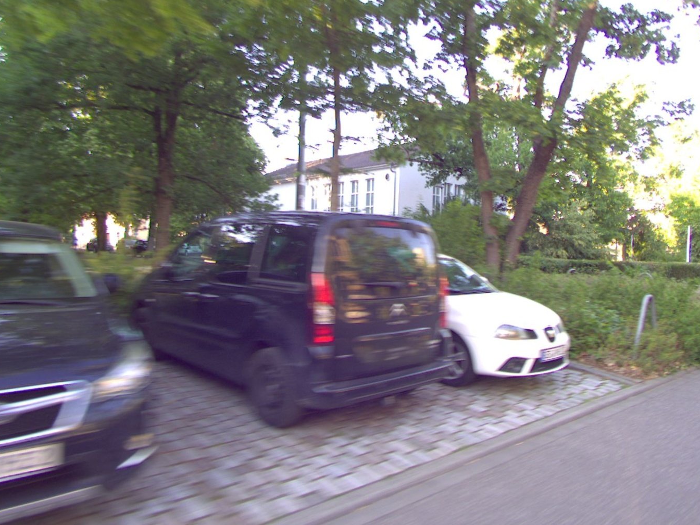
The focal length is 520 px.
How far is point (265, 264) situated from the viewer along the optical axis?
14.4ft

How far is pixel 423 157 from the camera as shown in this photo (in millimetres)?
29420

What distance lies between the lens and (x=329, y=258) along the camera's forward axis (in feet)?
13.0

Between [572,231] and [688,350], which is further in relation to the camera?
[572,231]

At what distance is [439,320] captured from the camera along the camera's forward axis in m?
4.85

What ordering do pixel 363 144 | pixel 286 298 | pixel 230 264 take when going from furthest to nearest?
pixel 363 144, pixel 230 264, pixel 286 298

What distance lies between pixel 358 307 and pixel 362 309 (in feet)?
0.17

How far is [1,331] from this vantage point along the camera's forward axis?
266 centimetres

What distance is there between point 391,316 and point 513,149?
23.2m

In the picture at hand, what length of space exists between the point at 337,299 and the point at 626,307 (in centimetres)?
669

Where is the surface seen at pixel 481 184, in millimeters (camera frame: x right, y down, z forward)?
(2503, -1436, 9799)

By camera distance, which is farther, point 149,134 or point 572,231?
point 572,231

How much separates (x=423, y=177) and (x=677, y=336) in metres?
30.0

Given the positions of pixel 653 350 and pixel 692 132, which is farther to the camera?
pixel 692 132

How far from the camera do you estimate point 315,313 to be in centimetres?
387

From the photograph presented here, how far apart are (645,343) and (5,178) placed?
14715 mm

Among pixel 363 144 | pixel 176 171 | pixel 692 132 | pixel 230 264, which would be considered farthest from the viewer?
pixel 692 132

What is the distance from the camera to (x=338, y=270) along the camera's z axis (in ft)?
13.0

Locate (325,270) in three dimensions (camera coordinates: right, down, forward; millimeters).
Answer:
(-189, 54, 3943)

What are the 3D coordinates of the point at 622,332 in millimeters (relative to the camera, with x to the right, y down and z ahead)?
(3850, 939, 7278)

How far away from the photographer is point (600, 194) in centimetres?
3580

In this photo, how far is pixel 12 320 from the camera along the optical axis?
9.29ft

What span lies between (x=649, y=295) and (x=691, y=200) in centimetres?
2826
